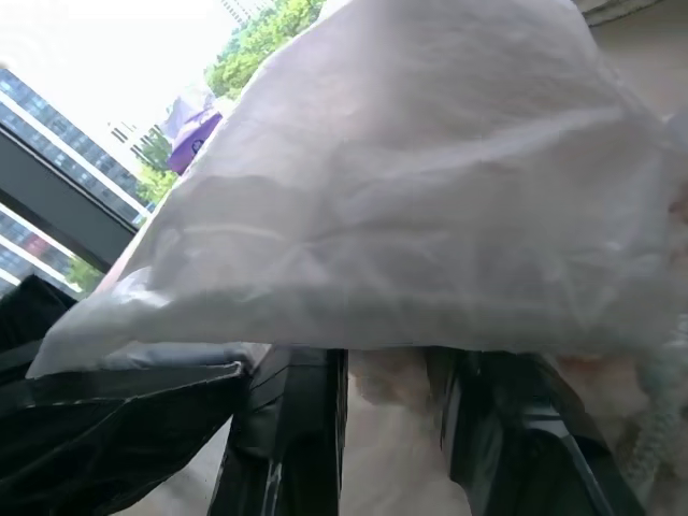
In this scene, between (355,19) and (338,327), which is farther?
(355,19)

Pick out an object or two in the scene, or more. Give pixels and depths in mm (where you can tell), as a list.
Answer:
- fluffy white terry towel [387,414]
- drawstring bag [429,183]: 67 mm

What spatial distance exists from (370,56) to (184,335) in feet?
0.21

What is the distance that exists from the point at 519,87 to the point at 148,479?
10.0 centimetres

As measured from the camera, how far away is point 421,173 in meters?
0.07

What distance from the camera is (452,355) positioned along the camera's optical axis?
6.7 centimetres

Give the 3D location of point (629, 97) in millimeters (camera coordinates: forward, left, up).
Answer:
(78, -54, 30)

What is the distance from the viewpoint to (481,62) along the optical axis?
3.16 inches

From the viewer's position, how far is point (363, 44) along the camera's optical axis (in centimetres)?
8.6

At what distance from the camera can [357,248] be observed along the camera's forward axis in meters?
0.06

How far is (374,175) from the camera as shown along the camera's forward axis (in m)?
0.07

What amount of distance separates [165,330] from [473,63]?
73mm

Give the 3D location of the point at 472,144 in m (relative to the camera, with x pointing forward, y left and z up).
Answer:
(0.072, -0.023, 0.020)

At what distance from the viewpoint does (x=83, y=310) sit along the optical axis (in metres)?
0.07

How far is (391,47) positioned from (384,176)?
1.29 inches

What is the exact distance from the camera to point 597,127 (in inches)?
2.97
